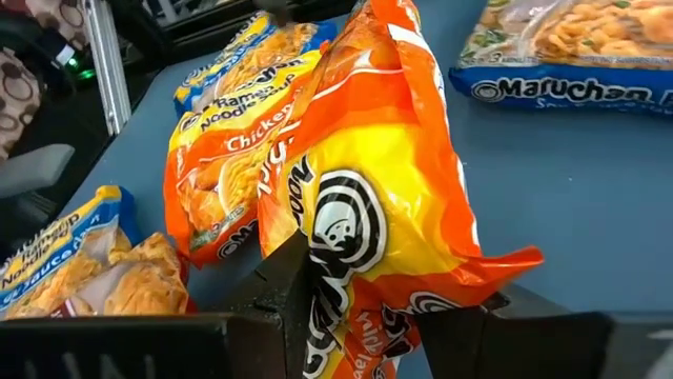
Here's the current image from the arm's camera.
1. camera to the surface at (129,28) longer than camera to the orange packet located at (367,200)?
yes
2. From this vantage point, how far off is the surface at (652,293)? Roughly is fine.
4 inches
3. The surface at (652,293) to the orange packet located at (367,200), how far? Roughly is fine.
4 inches
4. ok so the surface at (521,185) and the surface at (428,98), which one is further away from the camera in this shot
the surface at (521,185)
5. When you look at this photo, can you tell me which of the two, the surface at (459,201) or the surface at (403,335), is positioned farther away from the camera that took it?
the surface at (403,335)
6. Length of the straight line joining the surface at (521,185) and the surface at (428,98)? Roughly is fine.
4 inches
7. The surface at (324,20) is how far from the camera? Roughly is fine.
12 inches
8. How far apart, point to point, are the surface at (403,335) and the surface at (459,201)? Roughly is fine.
2 inches
